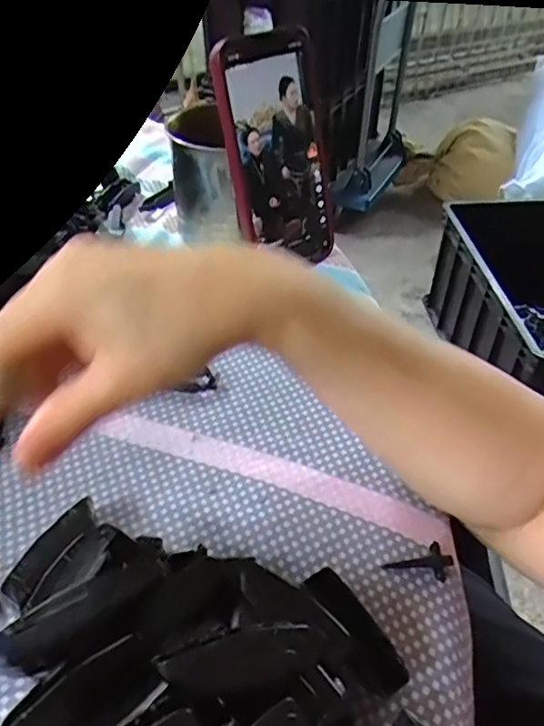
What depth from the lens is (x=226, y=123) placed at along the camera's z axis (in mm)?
389

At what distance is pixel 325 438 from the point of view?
0.331 m

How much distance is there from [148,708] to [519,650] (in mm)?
325

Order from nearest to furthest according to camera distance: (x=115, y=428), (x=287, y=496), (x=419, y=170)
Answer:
1. (x=287, y=496)
2. (x=115, y=428)
3. (x=419, y=170)

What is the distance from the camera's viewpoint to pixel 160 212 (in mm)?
512

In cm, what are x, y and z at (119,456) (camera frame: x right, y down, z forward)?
(-8.4, 5.1, 32.1)

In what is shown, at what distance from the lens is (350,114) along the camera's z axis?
6.526 ft

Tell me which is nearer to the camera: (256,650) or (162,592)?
(256,650)

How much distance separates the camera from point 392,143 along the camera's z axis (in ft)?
7.586

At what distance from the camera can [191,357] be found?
21.7cm

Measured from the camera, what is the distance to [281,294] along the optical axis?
22.6 cm

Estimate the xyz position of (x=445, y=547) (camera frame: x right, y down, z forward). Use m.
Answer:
(0.085, 0.091, 0.287)

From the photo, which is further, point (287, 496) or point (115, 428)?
point (115, 428)

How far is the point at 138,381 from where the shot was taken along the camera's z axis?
219mm

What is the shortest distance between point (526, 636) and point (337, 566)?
238mm

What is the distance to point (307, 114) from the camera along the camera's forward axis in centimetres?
41.9

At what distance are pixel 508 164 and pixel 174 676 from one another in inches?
90.81

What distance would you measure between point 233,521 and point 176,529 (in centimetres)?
2.8

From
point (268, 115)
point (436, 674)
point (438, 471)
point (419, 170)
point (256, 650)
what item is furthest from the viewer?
point (419, 170)

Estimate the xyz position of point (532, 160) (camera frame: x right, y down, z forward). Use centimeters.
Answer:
(89.6, -69.6, 200.7)

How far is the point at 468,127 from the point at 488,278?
3.672ft

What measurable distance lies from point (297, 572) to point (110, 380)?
129 mm

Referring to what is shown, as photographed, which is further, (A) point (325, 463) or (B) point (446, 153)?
(B) point (446, 153)
